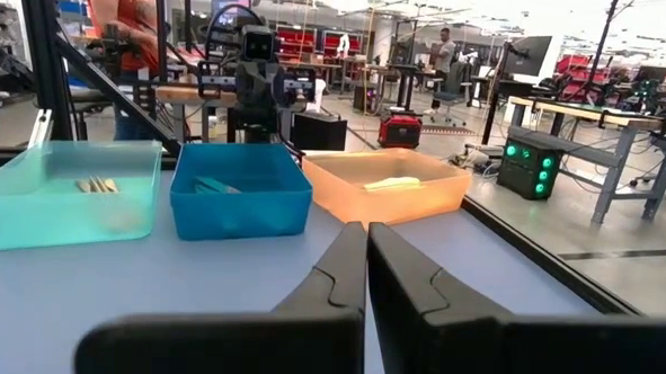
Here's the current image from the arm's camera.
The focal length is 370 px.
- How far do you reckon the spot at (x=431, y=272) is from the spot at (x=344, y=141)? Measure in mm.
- 2980 mm
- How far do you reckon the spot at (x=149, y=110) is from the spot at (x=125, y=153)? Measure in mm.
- 1555 mm
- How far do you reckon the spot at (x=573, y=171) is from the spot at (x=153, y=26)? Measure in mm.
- 3833 mm
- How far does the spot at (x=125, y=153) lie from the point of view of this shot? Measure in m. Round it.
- 0.64 m
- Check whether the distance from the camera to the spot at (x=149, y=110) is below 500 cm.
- yes
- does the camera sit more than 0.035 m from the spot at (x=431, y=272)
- yes
